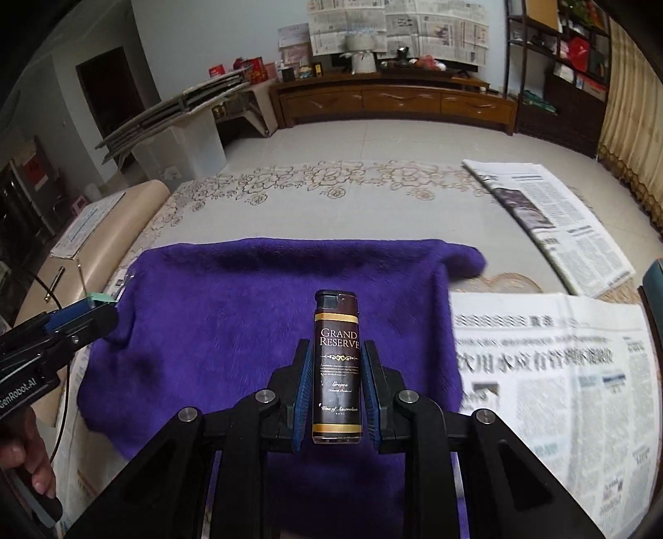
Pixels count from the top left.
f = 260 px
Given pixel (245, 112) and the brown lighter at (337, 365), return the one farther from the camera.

pixel (245, 112)

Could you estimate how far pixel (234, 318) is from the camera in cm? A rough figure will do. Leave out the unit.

21

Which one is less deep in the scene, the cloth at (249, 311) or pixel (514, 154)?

cloth at (249, 311)

